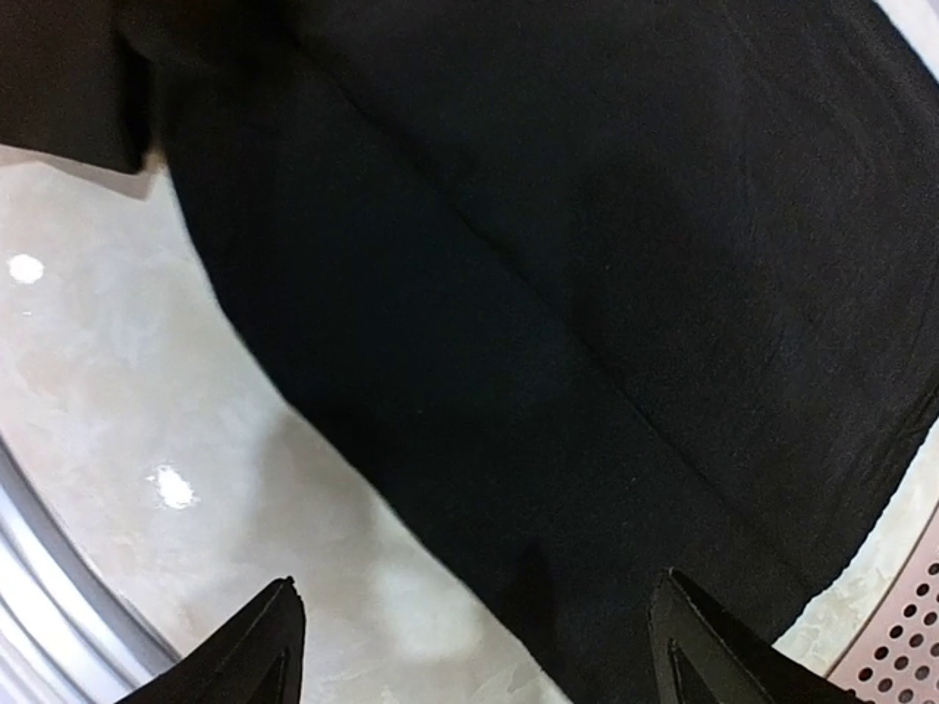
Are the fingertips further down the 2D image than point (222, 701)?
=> No.
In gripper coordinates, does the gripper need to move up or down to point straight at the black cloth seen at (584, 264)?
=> To aim directly at the black cloth seen at (584, 264), the end effector must shift, in its own frame, up.
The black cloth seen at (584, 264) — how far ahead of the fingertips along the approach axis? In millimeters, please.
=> The black cloth seen at (584, 264) is 98 mm ahead.
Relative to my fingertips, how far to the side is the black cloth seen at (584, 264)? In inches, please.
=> About 1.5 in right, I think.
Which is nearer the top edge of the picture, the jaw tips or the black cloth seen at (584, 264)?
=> The black cloth seen at (584, 264) is closer to the top edge than the jaw tips.
